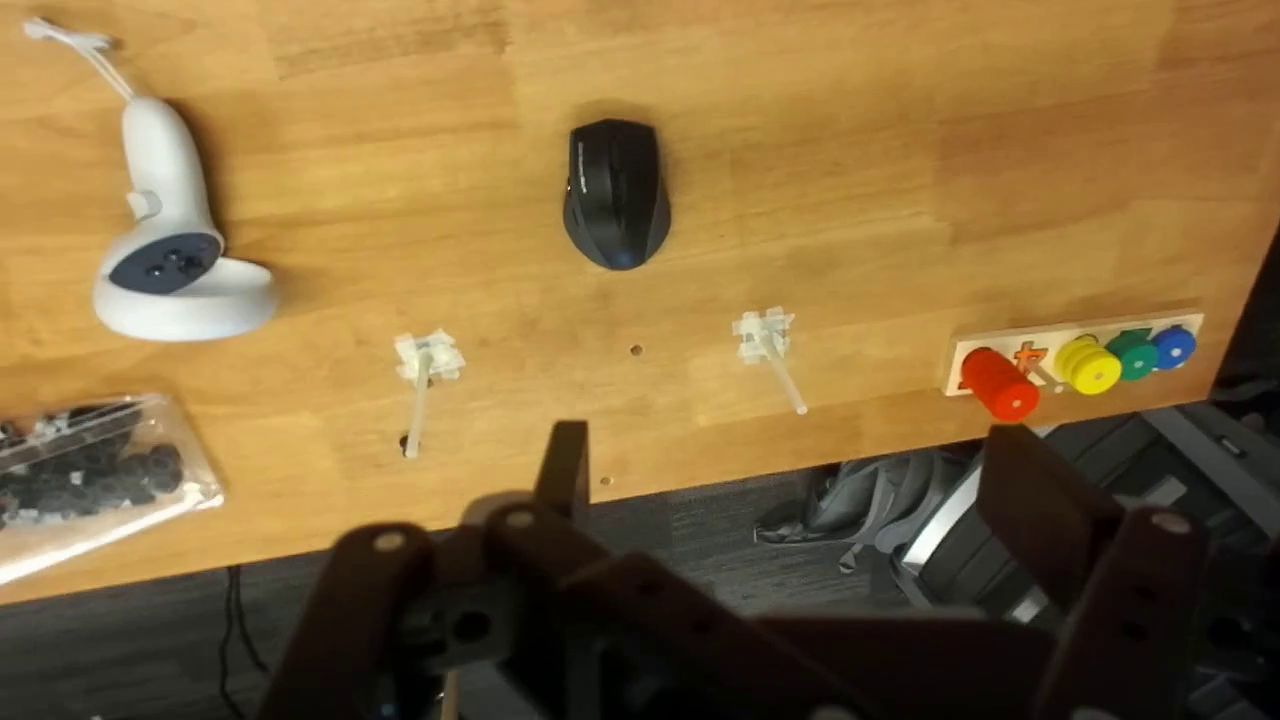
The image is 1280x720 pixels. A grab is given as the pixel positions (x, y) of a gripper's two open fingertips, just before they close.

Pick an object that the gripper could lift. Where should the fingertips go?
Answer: [[549, 190], [685, 196]]

